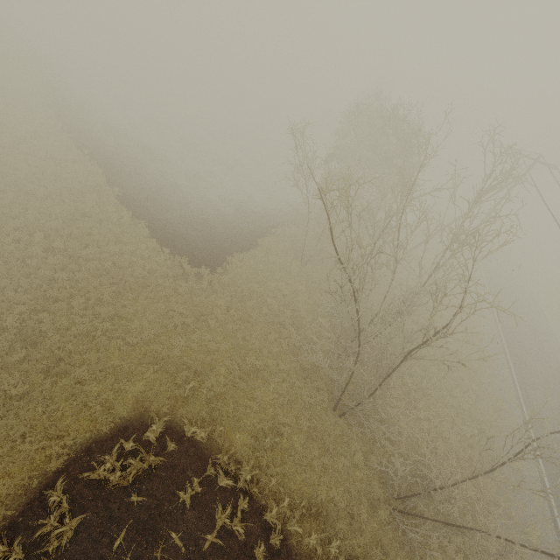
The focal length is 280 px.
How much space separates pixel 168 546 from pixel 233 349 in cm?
801

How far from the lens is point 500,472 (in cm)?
1572

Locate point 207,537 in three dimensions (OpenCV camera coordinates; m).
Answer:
(-2.54, 9.05, 9.84)

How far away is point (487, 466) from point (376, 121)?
22.8 m

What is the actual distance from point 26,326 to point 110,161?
16398 millimetres

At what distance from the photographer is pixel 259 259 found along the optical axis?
2138cm

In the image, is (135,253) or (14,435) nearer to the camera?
(14,435)

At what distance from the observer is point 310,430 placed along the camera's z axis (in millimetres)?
13922

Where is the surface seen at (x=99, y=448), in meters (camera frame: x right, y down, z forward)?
(-6.94, 6.47, 10.76)

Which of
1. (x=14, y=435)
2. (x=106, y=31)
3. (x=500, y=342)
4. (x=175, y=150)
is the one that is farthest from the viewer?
(x=106, y=31)

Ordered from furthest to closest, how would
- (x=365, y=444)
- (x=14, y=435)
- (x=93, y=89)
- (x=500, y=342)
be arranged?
(x=93, y=89), (x=500, y=342), (x=365, y=444), (x=14, y=435)

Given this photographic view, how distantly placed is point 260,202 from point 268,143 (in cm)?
1618

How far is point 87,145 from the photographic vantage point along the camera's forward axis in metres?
23.9

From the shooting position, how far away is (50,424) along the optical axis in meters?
10.6

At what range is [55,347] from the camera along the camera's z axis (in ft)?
40.8

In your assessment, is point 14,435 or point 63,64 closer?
point 14,435

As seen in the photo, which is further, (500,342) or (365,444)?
(500,342)

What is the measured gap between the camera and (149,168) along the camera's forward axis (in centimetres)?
2481

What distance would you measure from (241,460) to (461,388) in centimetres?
1574

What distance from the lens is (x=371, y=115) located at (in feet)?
74.3
